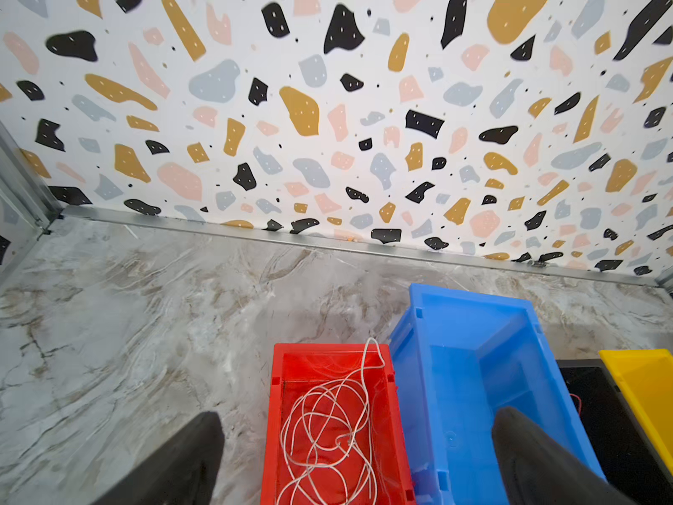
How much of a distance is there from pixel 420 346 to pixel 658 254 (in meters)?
0.663

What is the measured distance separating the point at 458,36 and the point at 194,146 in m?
0.330

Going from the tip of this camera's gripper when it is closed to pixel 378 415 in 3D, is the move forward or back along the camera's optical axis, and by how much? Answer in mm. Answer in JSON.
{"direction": "forward", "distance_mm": 191}

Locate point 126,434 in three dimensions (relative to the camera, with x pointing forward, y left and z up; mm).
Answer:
(283, 201, -165)

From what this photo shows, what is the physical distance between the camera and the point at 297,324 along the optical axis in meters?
0.379

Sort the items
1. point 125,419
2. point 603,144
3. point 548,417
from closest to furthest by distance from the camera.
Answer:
point 548,417 < point 125,419 < point 603,144

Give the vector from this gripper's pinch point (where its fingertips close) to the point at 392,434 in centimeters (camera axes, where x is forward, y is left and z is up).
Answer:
(15.1, -4.4, -9.8)

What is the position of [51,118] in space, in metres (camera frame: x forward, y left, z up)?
(0.359, 0.328, 0.145)

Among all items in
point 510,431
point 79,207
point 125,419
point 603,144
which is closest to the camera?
point 510,431

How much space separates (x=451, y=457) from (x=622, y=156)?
1.533 feet

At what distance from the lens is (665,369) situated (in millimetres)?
333

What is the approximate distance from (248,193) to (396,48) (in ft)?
0.851

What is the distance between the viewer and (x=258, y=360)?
342 mm

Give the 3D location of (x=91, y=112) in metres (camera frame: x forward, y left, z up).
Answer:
(0.351, 0.279, 0.150)

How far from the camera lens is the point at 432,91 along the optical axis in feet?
1.102

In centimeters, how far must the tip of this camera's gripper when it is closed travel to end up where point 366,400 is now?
23.9

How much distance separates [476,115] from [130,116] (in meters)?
0.421

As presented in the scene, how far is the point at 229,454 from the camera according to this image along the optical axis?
282 mm

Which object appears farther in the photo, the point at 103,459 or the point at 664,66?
the point at 664,66

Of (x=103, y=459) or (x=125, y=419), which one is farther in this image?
(x=125, y=419)

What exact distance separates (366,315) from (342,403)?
11.9cm

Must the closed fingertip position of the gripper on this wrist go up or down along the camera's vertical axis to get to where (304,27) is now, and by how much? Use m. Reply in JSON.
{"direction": "up", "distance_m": 0.263}

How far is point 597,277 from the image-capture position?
21.32 inches

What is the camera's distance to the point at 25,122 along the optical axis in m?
0.361

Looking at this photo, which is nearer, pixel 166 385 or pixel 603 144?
pixel 166 385

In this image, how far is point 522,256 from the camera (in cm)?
54.5

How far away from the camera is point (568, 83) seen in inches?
12.93
